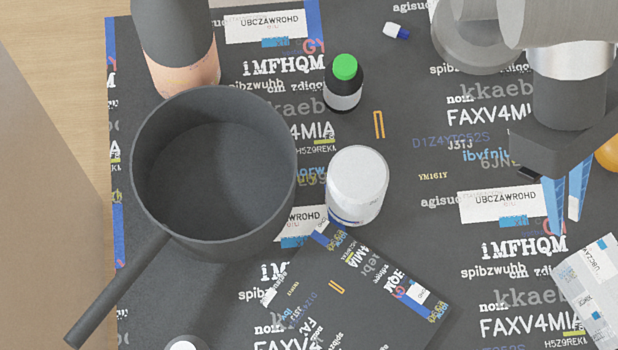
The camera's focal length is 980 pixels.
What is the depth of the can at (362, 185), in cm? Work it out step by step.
Physical span ≈ 7.1 cm
Edges: (326, 182), (385, 188)
Span in the image = √((385 − 326)² + (188 − 182)²) = 59 px
Distance = focal length × physical span ÷ span in the image = 980 × 7.1 ÷ 59 = 117.9 cm
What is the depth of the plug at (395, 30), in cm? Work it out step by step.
Physical span ≈ 3.5 cm
Edges: (384, 26), (408, 35)
Span in the image = √((408 − 384)² + (35 − 26)²) = 26 px
Distance = focal length × physical span ÷ span in the image = 980 × 3.5 ÷ 26 = 131.9 cm
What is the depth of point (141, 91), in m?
1.323
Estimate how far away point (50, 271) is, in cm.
159.7
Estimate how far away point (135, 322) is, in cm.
122.6
